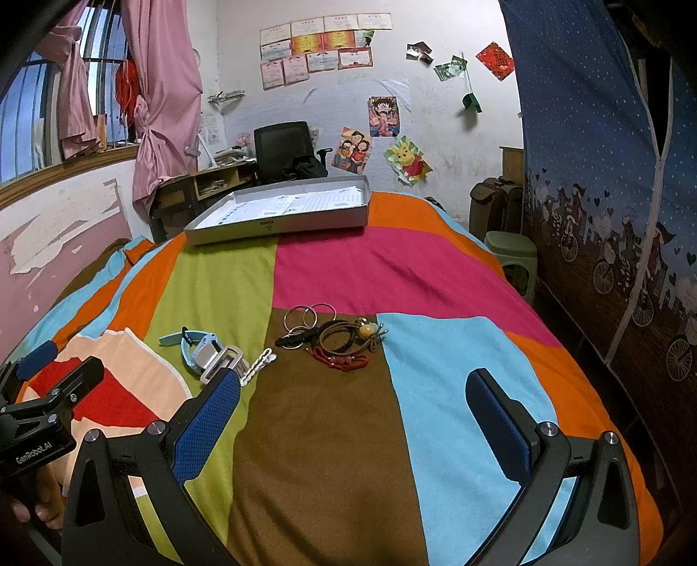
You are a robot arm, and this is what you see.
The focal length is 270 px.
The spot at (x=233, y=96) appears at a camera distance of 67.1 inches.
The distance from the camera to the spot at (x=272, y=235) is 17.0 inches.
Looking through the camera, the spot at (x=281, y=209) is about 20.3 inches away.
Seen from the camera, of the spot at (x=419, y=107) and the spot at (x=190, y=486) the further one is the spot at (x=419, y=107).
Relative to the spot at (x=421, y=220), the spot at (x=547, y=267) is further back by 14.8 inches.
